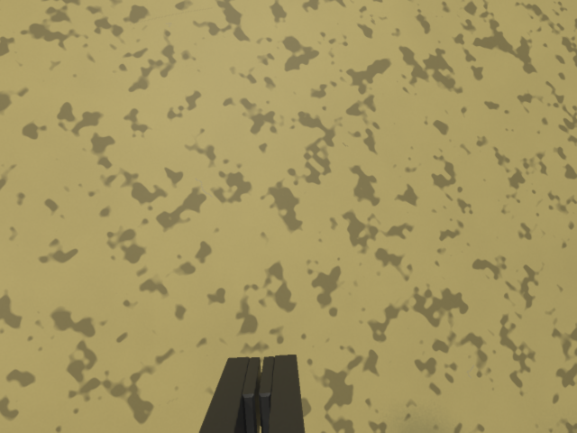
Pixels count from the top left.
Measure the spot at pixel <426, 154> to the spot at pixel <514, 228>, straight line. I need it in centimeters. 6.0 cm
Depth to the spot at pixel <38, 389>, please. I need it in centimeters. Estimated at 20.3 cm.
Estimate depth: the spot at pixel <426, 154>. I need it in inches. It's about 10.8 in away.
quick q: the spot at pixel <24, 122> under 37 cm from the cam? yep
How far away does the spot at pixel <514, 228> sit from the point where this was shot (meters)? Its depth is about 0.275 m.
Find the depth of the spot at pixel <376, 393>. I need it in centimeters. 23.3 cm from the camera.
